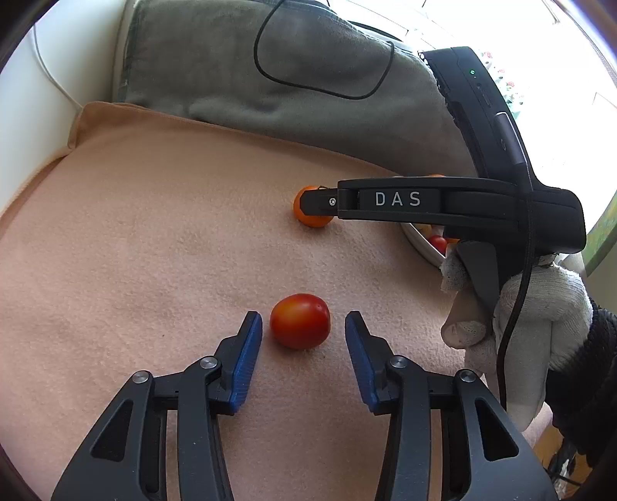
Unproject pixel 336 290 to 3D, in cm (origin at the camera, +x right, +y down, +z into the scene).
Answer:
(2.3, 2.4, 16.6)

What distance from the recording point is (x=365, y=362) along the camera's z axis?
0.079m

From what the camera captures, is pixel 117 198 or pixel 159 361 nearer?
pixel 159 361

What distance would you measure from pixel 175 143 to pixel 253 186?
11.8cm

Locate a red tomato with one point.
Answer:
(299, 321)

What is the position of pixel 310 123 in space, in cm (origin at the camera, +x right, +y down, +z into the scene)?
(0.8, -16.0, 25.3)

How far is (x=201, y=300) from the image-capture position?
125 mm

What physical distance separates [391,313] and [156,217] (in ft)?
0.628

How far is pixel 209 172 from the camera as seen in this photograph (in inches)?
8.05

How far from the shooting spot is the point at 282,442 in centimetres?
8.7

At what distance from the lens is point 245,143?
0.853 ft

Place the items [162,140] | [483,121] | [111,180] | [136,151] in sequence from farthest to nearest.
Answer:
[162,140] → [136,151] → [111,180] → [483,121]

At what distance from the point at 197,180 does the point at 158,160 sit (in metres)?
0.058

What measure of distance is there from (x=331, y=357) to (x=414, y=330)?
0.254 ft

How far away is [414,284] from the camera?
0.658 feet

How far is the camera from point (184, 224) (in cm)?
15.6

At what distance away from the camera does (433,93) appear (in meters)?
0.226

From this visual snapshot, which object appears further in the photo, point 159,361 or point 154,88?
point 154,88
